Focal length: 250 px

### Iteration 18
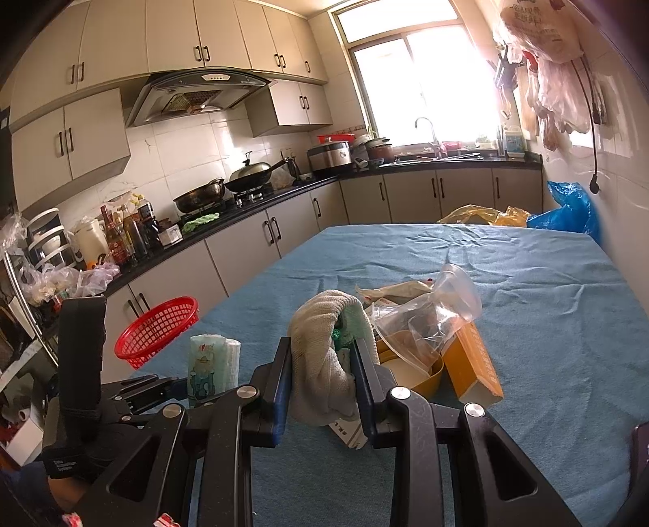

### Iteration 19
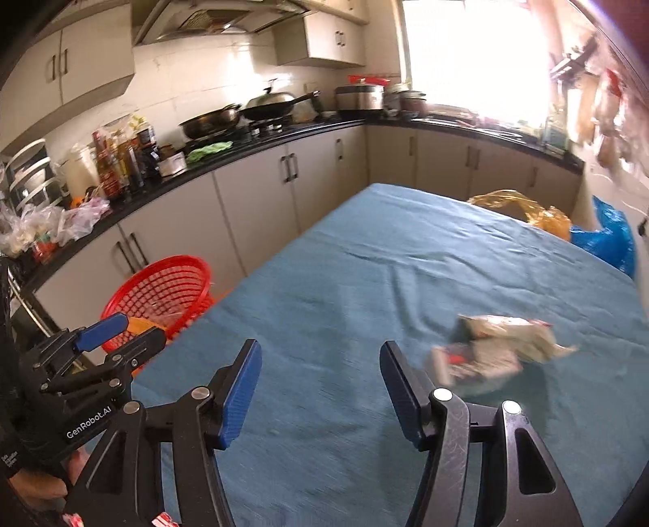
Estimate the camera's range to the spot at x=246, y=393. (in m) 0.09
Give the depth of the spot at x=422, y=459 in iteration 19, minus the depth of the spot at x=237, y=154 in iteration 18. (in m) -1.50
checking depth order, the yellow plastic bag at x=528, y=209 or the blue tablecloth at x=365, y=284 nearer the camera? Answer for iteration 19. blue tablecloth
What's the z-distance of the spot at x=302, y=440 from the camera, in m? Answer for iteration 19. 0.16
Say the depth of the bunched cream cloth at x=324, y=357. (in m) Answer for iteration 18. 0.10
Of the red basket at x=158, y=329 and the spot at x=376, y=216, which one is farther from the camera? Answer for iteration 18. spot at x=376, y=216
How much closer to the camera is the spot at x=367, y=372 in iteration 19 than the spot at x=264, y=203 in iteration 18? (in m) 1.03
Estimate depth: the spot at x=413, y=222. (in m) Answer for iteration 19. 0.39
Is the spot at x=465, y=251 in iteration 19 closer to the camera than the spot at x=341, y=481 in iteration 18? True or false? False
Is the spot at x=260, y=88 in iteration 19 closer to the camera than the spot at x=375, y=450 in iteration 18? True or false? False
